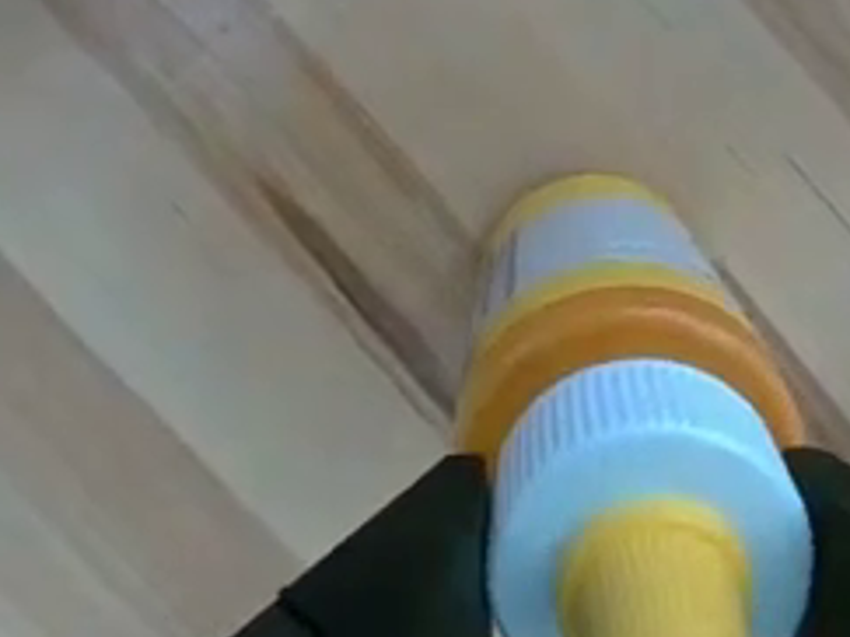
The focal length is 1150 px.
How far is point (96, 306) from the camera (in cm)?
18.2
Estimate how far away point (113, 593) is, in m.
0.195
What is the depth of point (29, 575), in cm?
19.4
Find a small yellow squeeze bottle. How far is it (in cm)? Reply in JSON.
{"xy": [606, 484], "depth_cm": 9.1}
